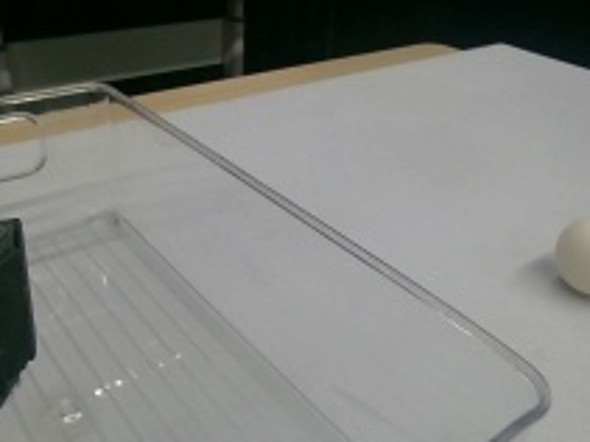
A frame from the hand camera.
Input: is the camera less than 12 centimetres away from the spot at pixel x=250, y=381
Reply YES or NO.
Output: NO
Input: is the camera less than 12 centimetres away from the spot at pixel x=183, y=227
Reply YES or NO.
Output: NO
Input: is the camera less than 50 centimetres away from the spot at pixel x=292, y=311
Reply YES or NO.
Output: YES
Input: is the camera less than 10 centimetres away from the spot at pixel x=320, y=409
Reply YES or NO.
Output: NO
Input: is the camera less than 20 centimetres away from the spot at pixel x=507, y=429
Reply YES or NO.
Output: YES
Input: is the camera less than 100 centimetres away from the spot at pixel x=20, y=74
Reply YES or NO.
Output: NO
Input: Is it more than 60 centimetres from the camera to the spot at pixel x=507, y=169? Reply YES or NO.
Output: NO
